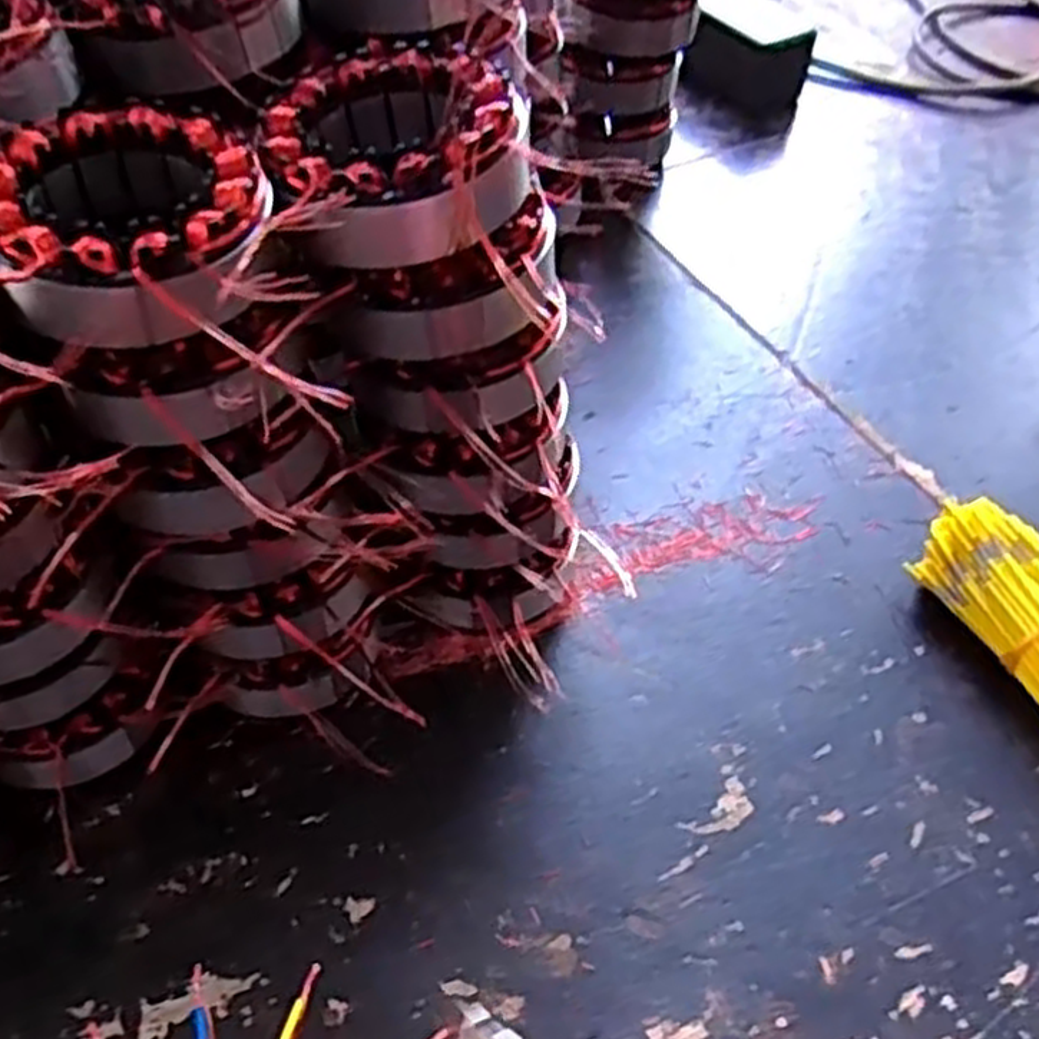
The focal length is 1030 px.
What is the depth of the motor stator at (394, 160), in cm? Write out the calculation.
Edge pixels: (259, 155), (529, 155)
Physical size ~ 8.9 cm
Size in the image = 529 - 259 = 270 px
Depth = focal length * physical size / size in the image = 1030 * 8.9 / 270 = 34.0 cm
